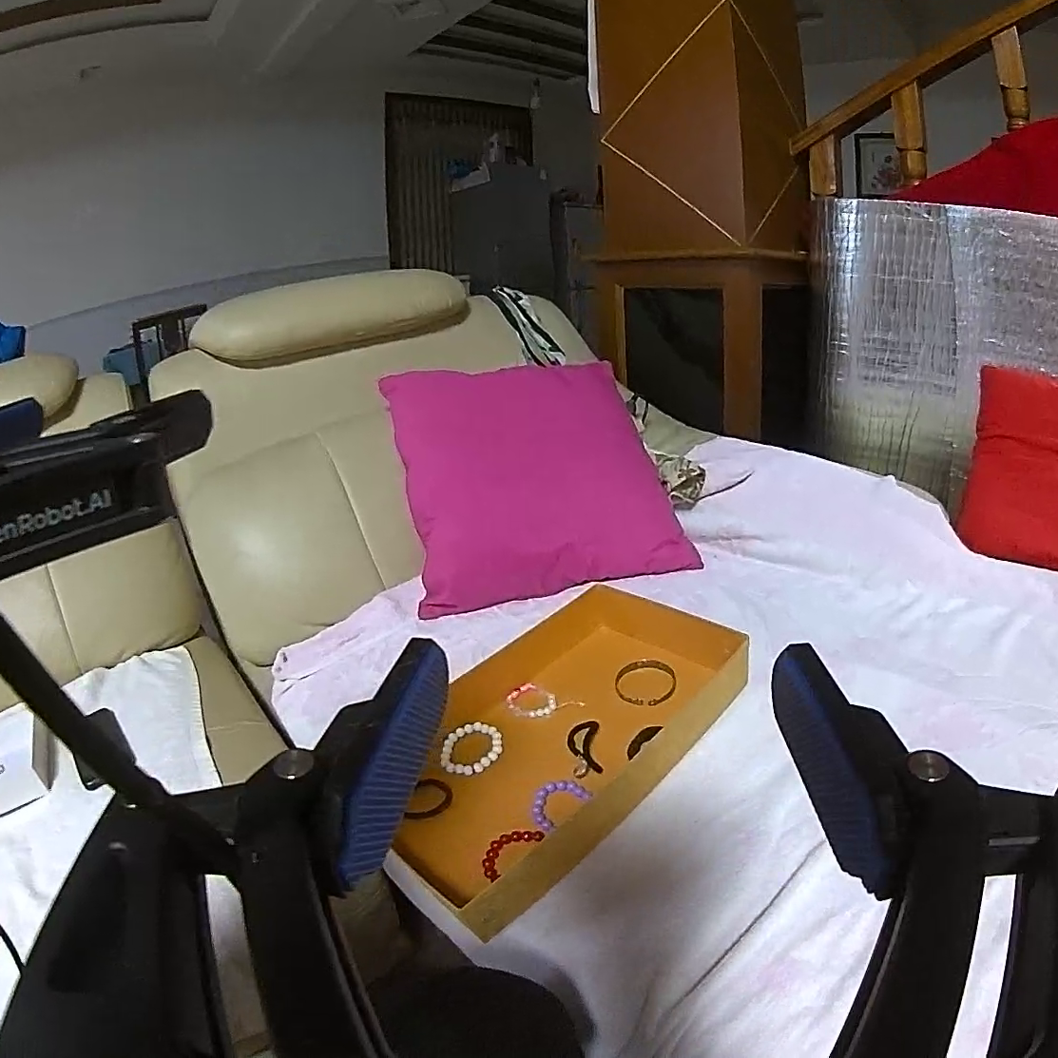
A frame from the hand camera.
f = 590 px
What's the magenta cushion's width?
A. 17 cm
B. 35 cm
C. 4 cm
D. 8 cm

B

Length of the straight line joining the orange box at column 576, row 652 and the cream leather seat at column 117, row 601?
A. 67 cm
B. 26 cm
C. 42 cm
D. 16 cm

A

